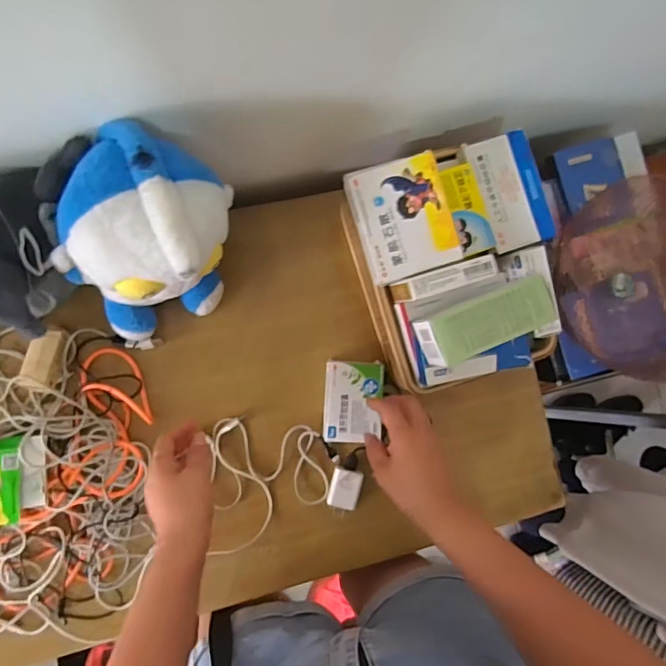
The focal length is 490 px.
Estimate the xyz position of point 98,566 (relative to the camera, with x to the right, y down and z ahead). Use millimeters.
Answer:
(-278, 277, 575)

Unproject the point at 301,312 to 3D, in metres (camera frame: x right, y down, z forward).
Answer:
(-0.042, -0.028, 0.643)

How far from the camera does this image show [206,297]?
588 millimetres

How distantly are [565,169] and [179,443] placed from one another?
590 mm

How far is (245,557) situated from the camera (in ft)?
2.040

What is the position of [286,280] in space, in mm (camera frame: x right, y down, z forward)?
(-61, -69, 639)

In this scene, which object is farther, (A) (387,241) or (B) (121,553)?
(B) (121,553)

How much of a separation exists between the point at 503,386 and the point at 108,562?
0.549m

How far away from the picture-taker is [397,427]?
496 mm

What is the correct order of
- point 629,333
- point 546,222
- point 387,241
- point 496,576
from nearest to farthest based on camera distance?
point 496,576, point 387,241, point 546,222, point 629,333

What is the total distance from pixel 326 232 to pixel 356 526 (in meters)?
0.381

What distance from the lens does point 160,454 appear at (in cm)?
47.4

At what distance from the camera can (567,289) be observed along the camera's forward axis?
25.12 inches

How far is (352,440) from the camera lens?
605 mm

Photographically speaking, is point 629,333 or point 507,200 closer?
point 507,200

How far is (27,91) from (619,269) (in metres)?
0.953

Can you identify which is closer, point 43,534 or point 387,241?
point 387,241

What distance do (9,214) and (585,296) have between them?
0.651 metres

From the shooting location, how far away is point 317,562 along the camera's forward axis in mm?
630

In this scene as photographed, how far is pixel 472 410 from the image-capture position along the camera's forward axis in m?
0.657

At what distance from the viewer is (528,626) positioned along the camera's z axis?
37.8 cm

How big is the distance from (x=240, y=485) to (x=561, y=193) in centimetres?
57.1

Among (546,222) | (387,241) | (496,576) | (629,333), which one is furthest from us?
(629,333)
